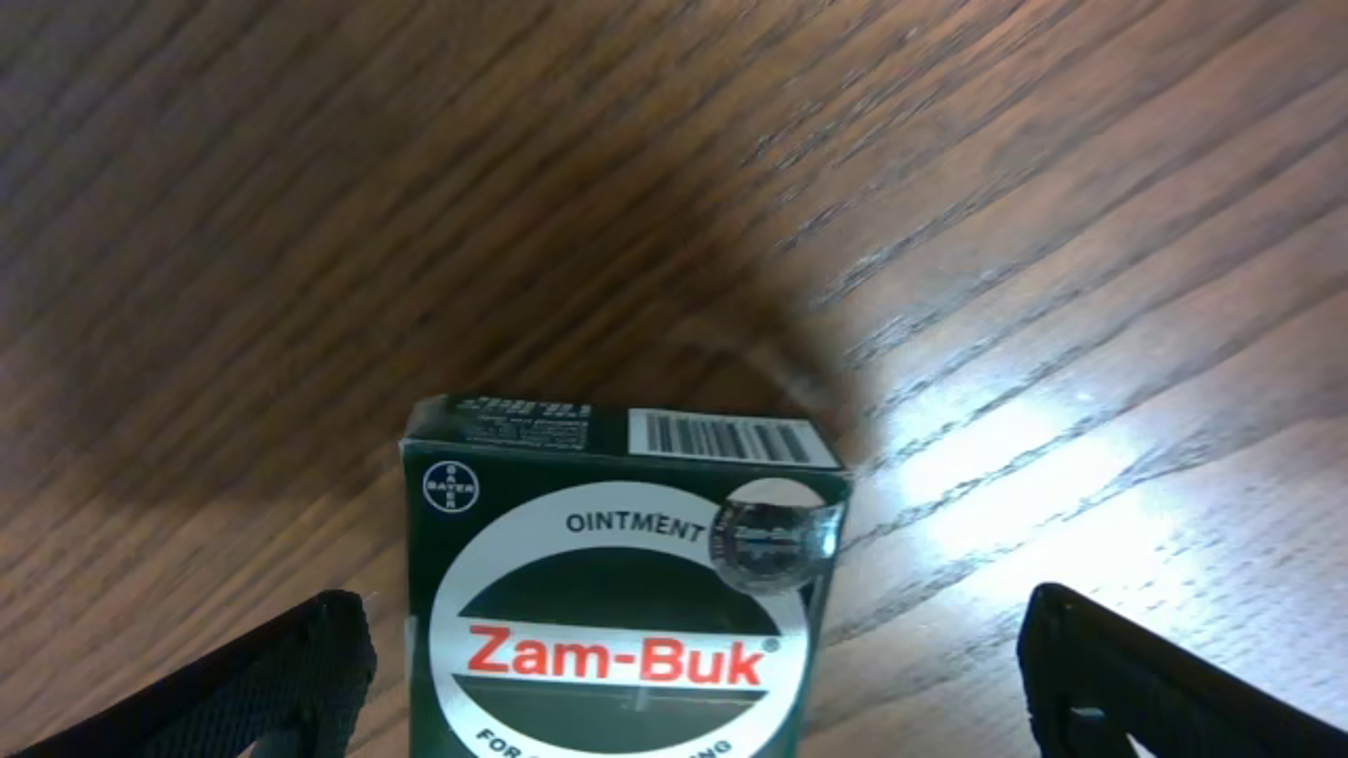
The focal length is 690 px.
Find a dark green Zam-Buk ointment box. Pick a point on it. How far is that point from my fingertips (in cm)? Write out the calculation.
Where the fingertips would meet: pixel (673, 623), depth ≈ 9.5 cm
Dark green Zam-Buk ointment box: pixel (624, 529), depth ≈ 9.5 cm
Forward = object depth − fingertip depth = 9.5 − 9.5 = 0.0 cm
Right of the fingertips ≈ -0.7 cm
Down from the fingertips ≈ -1.3 cm
Total distance = √(forward² + right² + down²) = √(0.0² + (-0.7)² + (-1.3)²) = 1.5 cm
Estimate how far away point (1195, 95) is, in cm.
10.6
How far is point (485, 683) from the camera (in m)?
0.101
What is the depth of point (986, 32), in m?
0.103
